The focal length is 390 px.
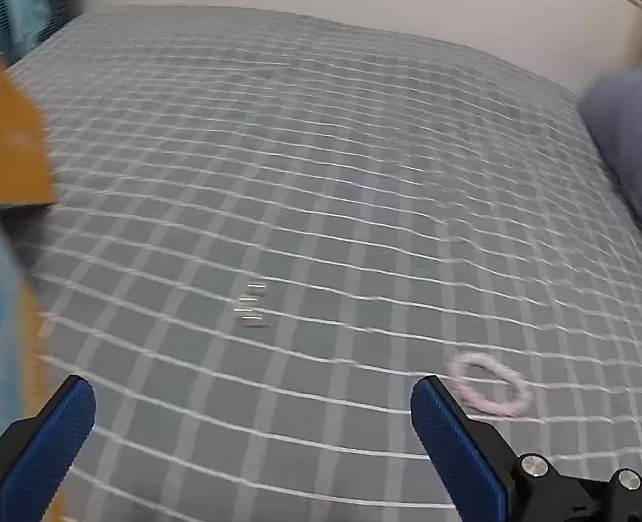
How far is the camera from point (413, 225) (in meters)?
0.456

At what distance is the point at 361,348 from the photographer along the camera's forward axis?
32.1 centimetres

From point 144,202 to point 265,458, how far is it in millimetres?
307

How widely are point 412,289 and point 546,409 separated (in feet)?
0.586

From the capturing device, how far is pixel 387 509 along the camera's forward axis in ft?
0.746

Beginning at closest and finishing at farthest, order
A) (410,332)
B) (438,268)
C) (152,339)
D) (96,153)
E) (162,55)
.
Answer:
1. (152,339)
2. (410,332)
3. (438,268)
4. (96,153)
5. (162,55)

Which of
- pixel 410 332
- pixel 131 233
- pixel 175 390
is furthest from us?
pixel 131 233

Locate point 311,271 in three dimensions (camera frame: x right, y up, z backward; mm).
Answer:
(-9, -10, -375)

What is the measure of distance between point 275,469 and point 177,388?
3.65 inches

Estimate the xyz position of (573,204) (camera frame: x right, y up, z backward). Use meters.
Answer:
(0.450, 0.099, -0.586)

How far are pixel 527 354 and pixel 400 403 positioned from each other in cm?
15.5

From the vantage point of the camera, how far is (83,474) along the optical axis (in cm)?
20.4

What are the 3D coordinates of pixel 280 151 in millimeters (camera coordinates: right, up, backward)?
(-54, 151, -528)

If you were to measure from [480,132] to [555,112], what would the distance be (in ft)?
1.016

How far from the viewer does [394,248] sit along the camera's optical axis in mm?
420

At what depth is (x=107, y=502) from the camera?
0.640 feet

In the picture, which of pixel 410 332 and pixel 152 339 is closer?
pixel 152 339

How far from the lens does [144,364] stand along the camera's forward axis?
0.271m

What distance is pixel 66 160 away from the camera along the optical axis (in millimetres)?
452

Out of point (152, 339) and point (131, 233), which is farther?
point (131, 233)

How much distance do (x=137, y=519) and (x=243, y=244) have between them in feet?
0.886

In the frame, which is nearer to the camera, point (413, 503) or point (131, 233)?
point (413, 503)

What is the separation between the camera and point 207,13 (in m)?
0.859
